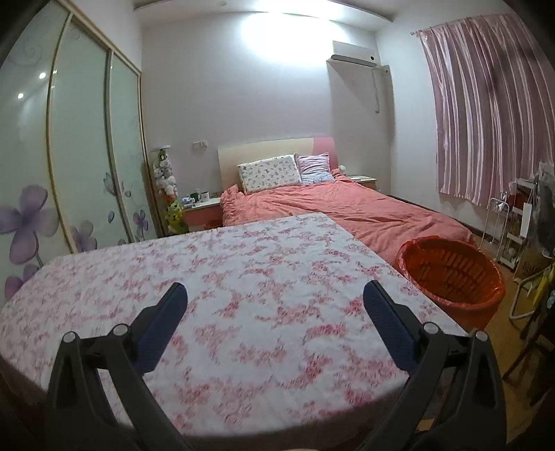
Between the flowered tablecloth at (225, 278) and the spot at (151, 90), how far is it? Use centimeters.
267.6cm

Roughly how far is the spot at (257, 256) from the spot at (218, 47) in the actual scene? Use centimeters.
278.3cm

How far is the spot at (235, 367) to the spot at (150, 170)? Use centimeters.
251.8cm

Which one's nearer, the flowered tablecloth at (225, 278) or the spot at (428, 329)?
the spot at (428, 329)

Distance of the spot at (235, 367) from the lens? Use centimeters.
21.1cm

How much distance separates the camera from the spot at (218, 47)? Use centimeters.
187.7cm

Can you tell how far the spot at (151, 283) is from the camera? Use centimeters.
38.9cm

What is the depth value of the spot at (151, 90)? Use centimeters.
185.2cm

